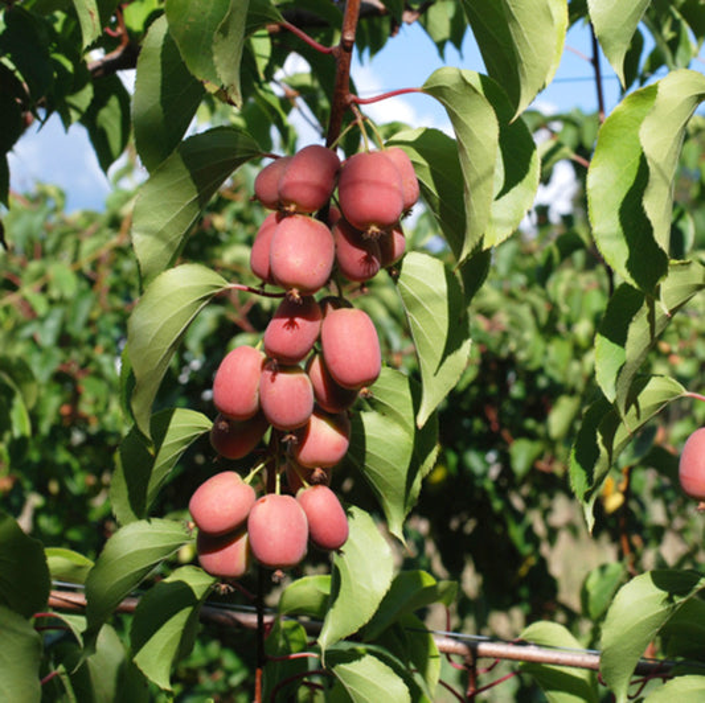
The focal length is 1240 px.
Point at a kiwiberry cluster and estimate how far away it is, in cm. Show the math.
Pixel: (300, 354)
Edges: (237, 576), (352, 156)
Apparent span = √((352 − 237)² + (576 − 156)²) = 435 px
Real span ≈ 15.2 cm
Depth = focal length × real span ÷ apparent span = 1240 × 15.2 ÷ 435 = 43.3 cm
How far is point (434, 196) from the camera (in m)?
0.45
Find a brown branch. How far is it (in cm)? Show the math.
Pixel: (441, 644)
Edges: (49, 596), (673, 665)
Apparent span = √((673 − 49)² + (665 − 596)²) = 628 px
Real span ≈ 28.0 cm
Depth = focal length × real span ÷ apparent span = 1240 × 28.0 ÷ 628 = 55.3 cm
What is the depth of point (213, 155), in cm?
44.3
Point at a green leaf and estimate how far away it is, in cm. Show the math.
Pixel: (624, 194)
Edges: (619, 105), (635, 287)
Apparent span = √((635 − 619)² + (287 − 105)²) = 183 px
Real span ≈ 6.2 cm
Depth = focal length × real span ÷ apparent span = 1240 × 6.2 ÷ 183 = 42.0 cm
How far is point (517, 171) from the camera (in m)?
0.43
